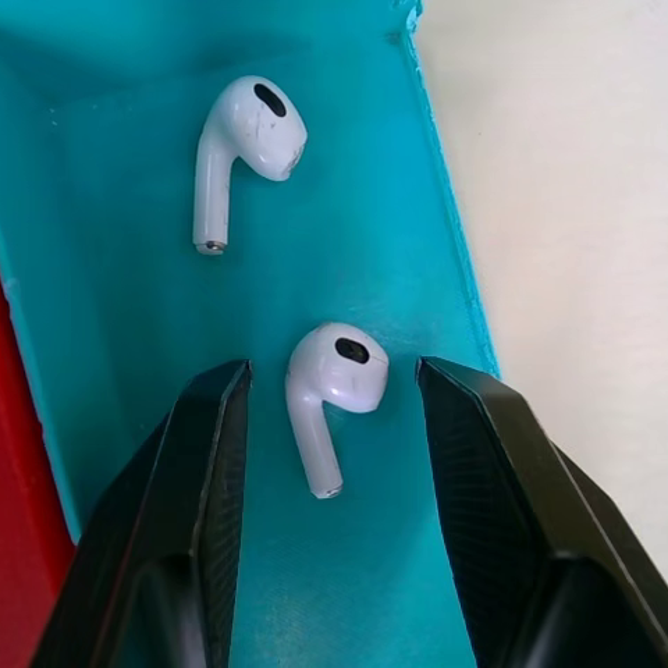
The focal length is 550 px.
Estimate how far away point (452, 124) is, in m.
0.12
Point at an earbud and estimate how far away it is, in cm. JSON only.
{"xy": [256, 125], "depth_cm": 9.8}
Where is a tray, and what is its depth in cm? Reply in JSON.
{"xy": [82, 98], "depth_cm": 10.6}
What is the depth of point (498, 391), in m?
0.07
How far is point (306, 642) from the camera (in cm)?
9.9
